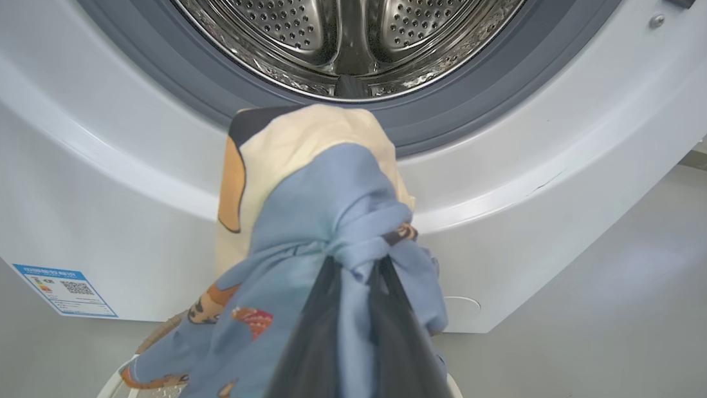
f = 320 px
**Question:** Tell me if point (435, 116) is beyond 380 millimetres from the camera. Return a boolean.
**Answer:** False

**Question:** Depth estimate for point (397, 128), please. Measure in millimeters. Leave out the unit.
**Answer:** 232

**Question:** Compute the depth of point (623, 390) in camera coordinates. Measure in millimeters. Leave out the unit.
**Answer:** 446

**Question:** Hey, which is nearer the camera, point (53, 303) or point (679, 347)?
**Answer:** point (53, 303)

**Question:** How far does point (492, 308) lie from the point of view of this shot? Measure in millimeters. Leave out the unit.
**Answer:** 427

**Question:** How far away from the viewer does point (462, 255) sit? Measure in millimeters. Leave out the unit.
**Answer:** 323

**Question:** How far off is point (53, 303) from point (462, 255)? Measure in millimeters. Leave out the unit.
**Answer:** 451

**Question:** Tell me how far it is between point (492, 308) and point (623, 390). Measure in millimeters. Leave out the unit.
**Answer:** 259

